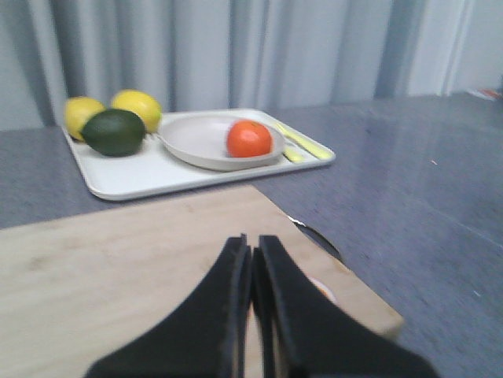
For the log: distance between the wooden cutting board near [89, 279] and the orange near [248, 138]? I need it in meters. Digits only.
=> 0.297
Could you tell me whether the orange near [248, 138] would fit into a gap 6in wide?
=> Yes.
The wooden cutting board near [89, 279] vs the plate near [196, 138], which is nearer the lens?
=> wooden cutting board
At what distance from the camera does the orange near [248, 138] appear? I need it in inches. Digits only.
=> 21.5
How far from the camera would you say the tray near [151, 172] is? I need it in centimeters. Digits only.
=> 52.4
